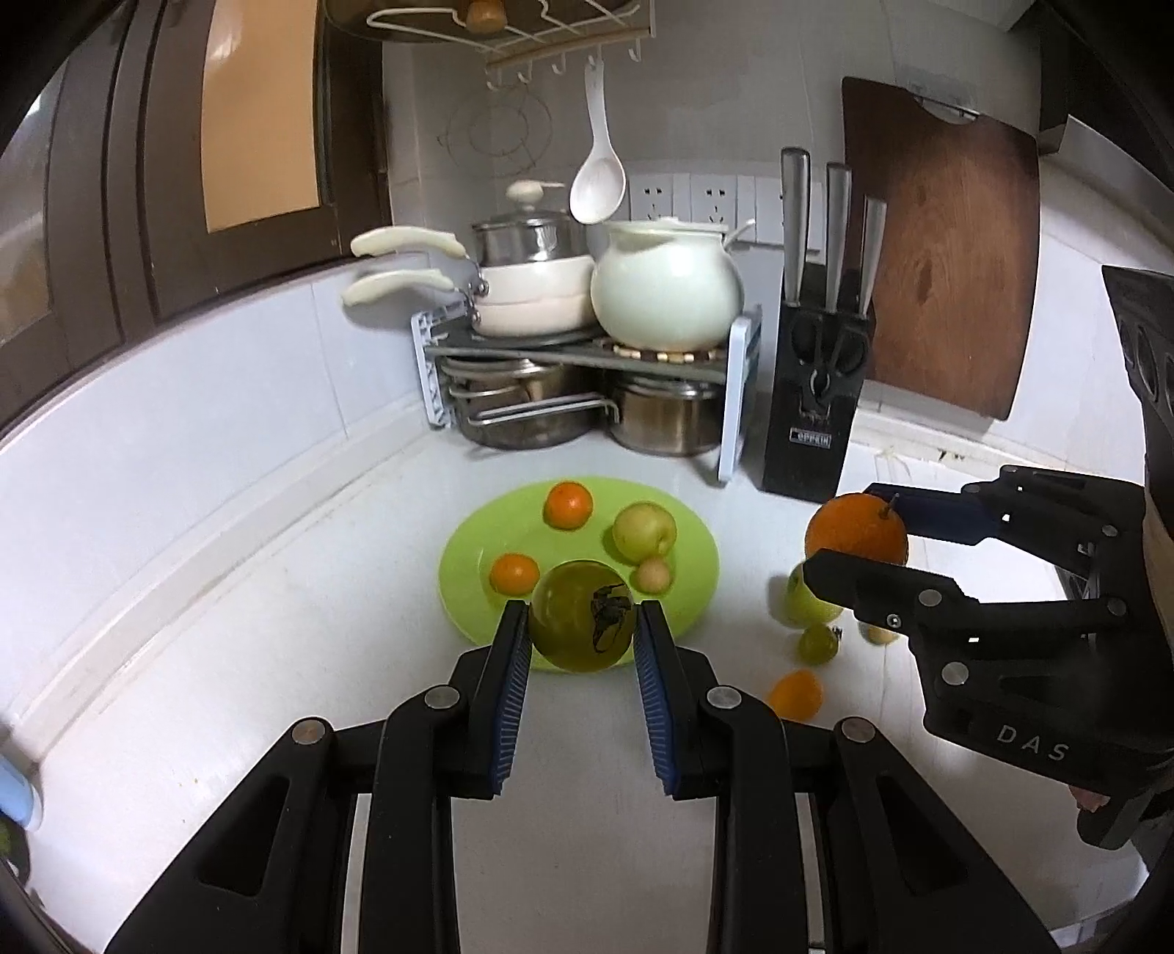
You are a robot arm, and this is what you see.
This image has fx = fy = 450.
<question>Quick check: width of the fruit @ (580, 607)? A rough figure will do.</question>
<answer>Approx. 3 cm</answer>
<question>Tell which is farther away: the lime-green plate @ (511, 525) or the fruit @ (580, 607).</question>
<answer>The lime-green plate</answer>
